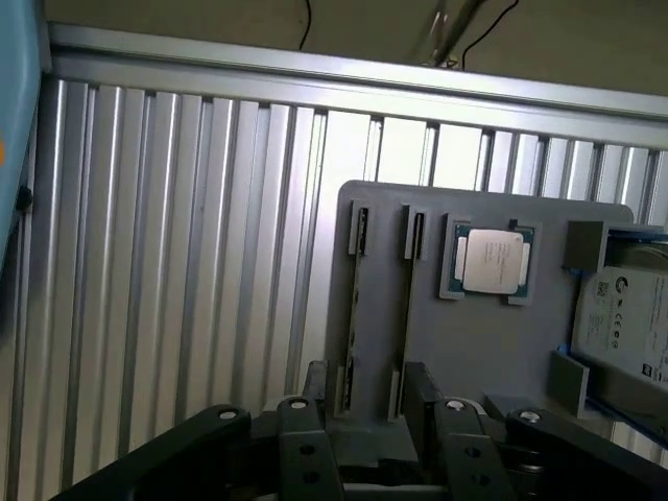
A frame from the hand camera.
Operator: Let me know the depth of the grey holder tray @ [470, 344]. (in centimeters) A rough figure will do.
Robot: 29
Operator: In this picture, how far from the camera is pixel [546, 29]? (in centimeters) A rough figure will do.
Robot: 113
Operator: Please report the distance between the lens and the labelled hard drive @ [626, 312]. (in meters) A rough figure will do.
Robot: 0.24
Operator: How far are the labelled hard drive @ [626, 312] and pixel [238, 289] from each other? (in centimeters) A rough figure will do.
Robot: 25
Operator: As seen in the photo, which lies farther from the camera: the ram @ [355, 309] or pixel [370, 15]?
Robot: pixel [370, 15]
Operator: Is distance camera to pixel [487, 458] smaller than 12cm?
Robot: Yep.
